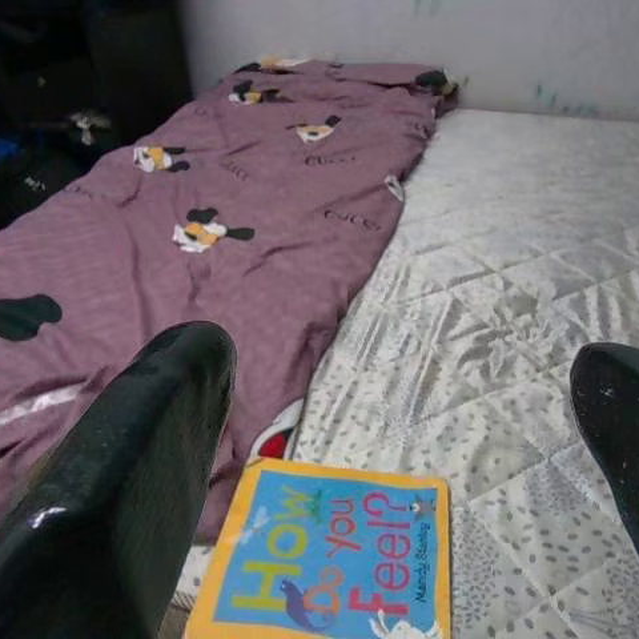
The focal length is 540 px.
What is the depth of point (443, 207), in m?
0.96
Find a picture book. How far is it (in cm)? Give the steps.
Location: (326, 559)
Edge pixels: (217, 549), (449, 549)
Apparent span = 449 − 217 = 232 px
Physical span ≈ 19.1 cm
Depth = focal length × physical span / apparent span = 540 × 19.1 / 232 = 44.5 cm
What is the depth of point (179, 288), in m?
0.73
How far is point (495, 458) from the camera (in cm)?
52.7
